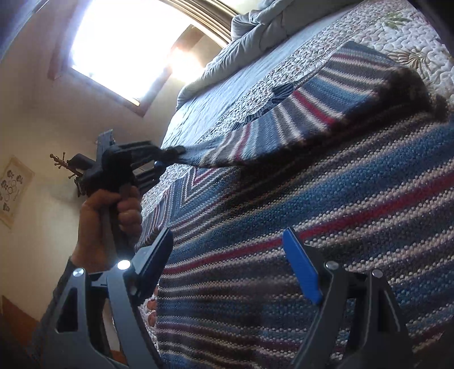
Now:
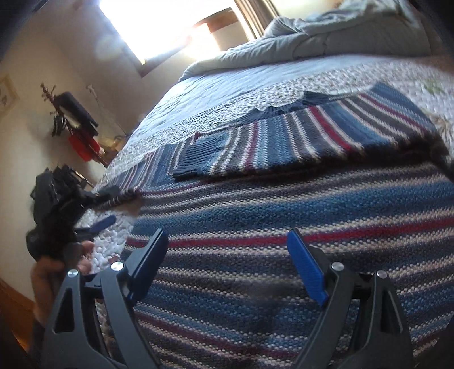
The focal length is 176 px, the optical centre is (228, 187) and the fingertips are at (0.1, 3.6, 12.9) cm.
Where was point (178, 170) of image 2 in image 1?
[187, 201]
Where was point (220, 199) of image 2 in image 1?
[220, 219]
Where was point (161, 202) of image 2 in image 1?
[180, 233]
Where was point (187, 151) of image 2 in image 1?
[193, 181]
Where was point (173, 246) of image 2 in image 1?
[189, 268]
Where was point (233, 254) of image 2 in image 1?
[233, 263]
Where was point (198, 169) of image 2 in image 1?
[202, 194]
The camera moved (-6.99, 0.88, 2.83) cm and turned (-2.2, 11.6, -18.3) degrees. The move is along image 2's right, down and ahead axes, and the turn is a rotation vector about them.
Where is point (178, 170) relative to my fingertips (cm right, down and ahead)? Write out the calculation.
Match in image 1: (187, 201)
Lens distortion: small
Corrected for the turn = (187, 201) rotated by (2.2, -11.6, 18.3) degrees = (146, 175)
Parallax in x = 146 - 178 = -32 px
Pixels from centre = 146 - 228 = -82 px
Depth = (focal length * move right - pixels from centre * move ahead) / parallax = (176 * (-6.99) - (-82) * 2.83) / (-32) = (-1230.24 - (-232.06)) / (-32) = -998.18 / (-32) = 31.2 cm
Right of the camera: about -9.3 cm
Down from the camera: about -3.0 cm
Offset = (right, down, depth) - fingertips = (-9.3, -3.0, 31.2) - (0.1, 3.6, 12.9) = (-9.4, -6.6, 18.3) cm
Between the fingers? no
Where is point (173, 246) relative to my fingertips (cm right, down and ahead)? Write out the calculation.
Match in image 1: (189, 268)
Lens distortion: too large to triangulate
Depth by eye: about 20.4 cm
Right of the camera: about -6.9 cm
Down from the camera: about 7.5 cm
Offset = (right, down, depth) - fingertips = (-6.9, 7.5, 20.4) - (0.1, 3.6, 12.9) = (-7.0, 3.9, 7.5) cm
Between the fingers? no
